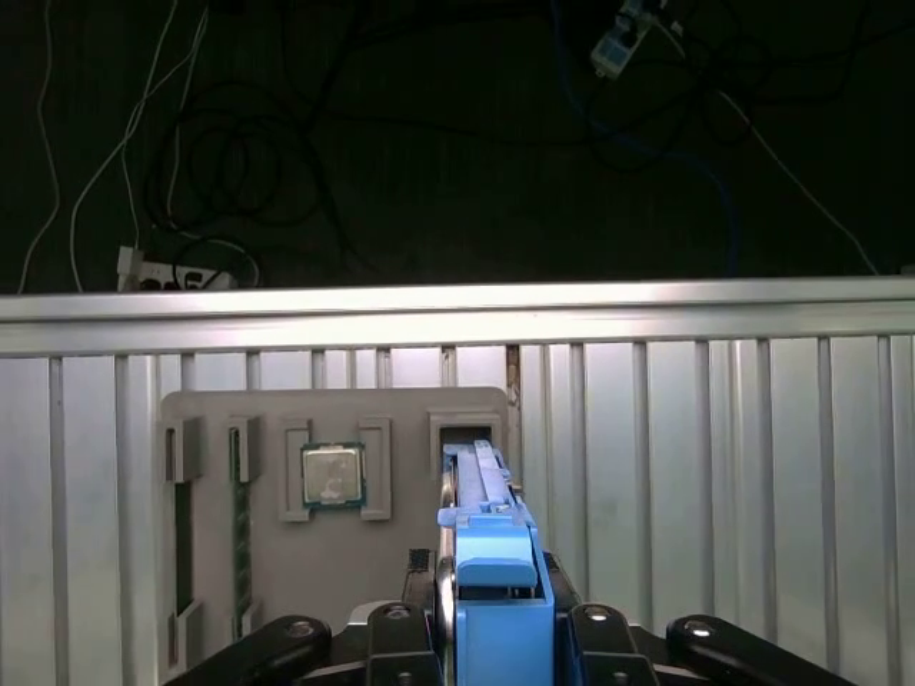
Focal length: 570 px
[request] Keeping the disk where it is, which way must the power strip be moved to reach it, right or left?
[reply] Right.
[request] Against the power strip as a reference, what is the depth of the processor chip relative to the camera? Answer farther or closer.
[reply] Closer.
[request] Across the image, toward the processor chip, which way does the disk need to go? Left or right?
[reply] Left.
[request] From what you can see on screen, is the power strip up or down from the processor chip?
[reply] Up.
